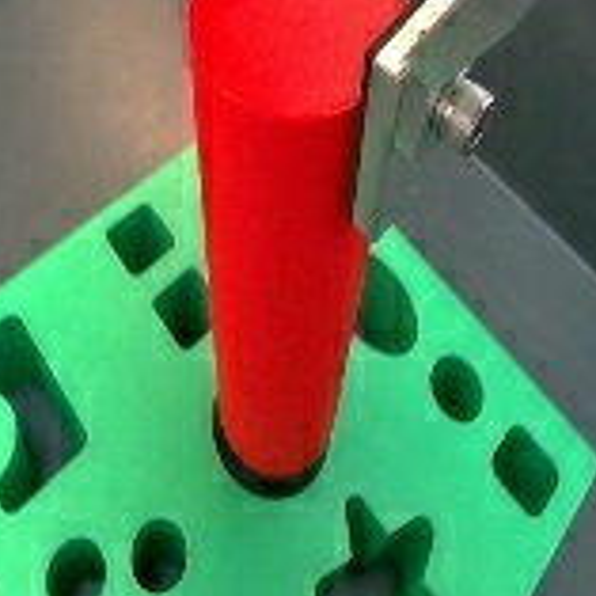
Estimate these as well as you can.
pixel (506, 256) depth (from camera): 15.8 inches.
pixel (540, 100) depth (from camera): 15.4 inches.
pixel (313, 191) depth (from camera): 5.2 inches.
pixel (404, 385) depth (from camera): 11.4 inches.
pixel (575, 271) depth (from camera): 16.0 inches.
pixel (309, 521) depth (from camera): 10.0 inches.
